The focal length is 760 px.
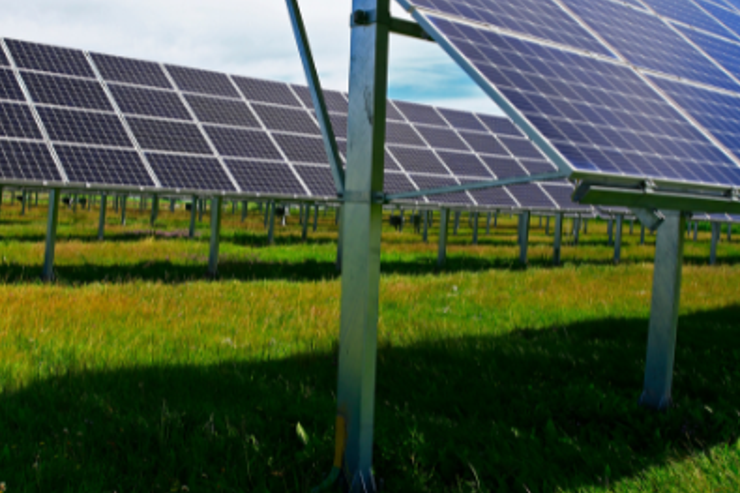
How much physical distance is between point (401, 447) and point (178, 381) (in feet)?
8.83

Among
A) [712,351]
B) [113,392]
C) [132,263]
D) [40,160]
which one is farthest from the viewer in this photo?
[132,263]

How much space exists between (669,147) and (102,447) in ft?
15.6

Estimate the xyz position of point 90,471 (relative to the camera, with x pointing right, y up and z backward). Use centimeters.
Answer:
(-196, -157, -533)

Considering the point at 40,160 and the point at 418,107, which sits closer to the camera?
the point at 40,160

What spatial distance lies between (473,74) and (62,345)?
6.45 metres

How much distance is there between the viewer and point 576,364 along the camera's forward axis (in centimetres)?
926

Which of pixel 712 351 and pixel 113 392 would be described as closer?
pixel 113 392

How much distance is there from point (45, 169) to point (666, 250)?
495 inches

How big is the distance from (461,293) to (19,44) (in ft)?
45.0

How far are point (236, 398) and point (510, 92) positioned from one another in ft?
13.8

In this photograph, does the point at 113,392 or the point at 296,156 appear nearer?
the point at 113,392

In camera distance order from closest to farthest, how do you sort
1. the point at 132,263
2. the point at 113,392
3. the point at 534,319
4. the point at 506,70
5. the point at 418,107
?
the point at 506,70 → the point at 113,392 → the point at 534,319 → the point at 132,263 → the point at 418,107

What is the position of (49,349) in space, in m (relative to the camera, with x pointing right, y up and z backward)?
(-3.66, -1.17, -8.61)

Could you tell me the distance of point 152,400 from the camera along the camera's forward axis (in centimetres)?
699

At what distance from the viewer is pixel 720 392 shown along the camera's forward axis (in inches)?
333

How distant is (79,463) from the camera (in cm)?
548

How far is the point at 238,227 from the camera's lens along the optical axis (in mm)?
46802

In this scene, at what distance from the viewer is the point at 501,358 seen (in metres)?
9.40

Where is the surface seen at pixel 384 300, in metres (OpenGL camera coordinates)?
(0.27, -1.01, -14.32)

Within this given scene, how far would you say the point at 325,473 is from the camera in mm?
5711

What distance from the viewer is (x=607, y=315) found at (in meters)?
13.4

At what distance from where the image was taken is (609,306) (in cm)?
1459
